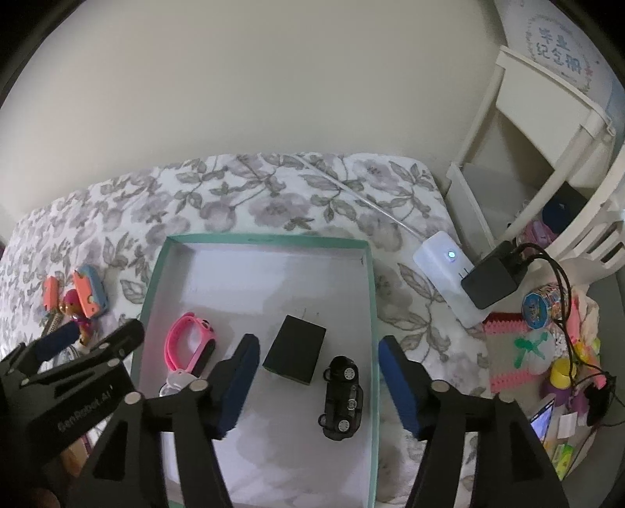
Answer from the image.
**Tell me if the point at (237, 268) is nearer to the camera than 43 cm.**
yep

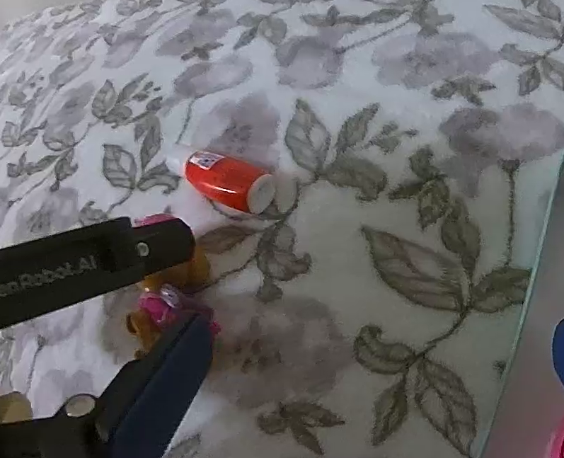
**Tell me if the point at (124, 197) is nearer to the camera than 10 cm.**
nope

